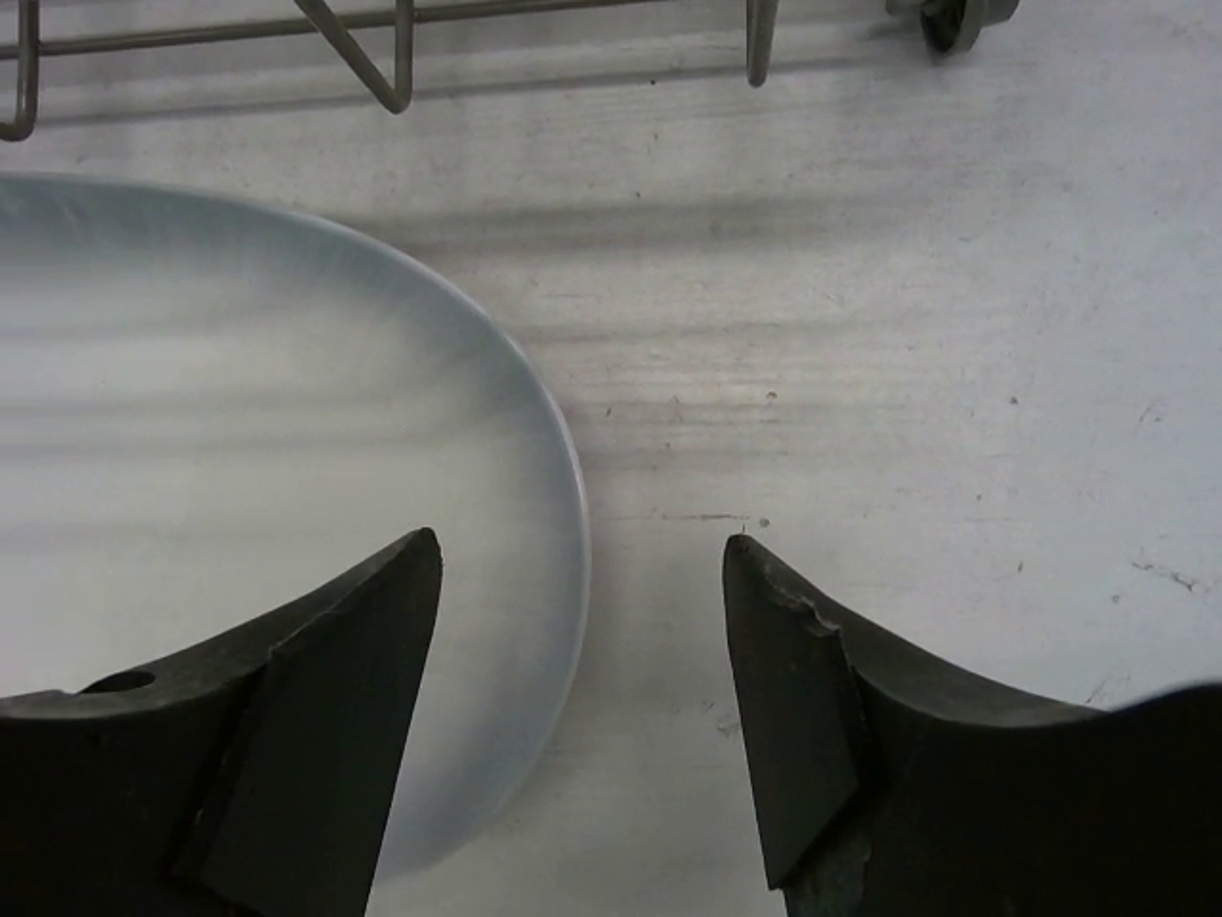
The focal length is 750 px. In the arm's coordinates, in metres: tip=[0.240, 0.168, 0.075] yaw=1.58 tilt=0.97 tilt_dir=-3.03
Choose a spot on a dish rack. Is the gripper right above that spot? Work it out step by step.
Dish rack: at (348, 48)
Going straight down, the gripper lands at: (620, 546)
Error right in the image ≈ -0.079 m
Error up in the image ≈ 0.141 m
Image right, in the arm's axes = (cos(yaw), sin(yaw)) = (cos(1.58), sin(1.58)) = (-0.009, 1.000)
Image up, in the arm's axes = (-sin(yaw), cos(yaw)) = (-1.000, -0.009)
Move = error right × image right + error up × image up = -0.079 × (-0.009, 1.000) + 0.141 × (-1.000, -0.009) = (-0.140, -0.080) m
Target = tip + move = (0.240, 0.168) + (-0.140, -0.080) = (0.100, 0.088) m
Length of the move = √((-0.140)² + (-0.080)²) = 0.161 m
Lined up (within 0.02 m)? 0.161 ≥ 0.02, so no
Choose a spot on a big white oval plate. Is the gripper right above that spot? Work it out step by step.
Big white oval plate: at (230, 421)
Going straight down, the gripper lands at: (620, 546)
Error right in the image ≈ -0.118 m
Error up in the image ≈ 0.035 m
Image right, in the arm's axes = (cos(yaw), sin(yaw)) = (cos(1.58), sin(1.58)) = (-0.009, 1.000)
Image up, in the arm's axes = (-sin(yaw), cos(yaw)) = (-1.000, -0.009)
Move = error right × image right + error up × image up = -0.118 × (-0.009, 1.000) + 0.035 × (-1.000, -0.009) = (-0.034, -0.118) m
Target = tip + move = (0.240, 0.168) + (-0.034, -0.118) = (0.206, 0.050) m
Length of the move = √((-0.034)² + (-0.118)²) = 0.123 m
Lined up (within 0.02 m)? 0.123 ≥ 0.02, so no
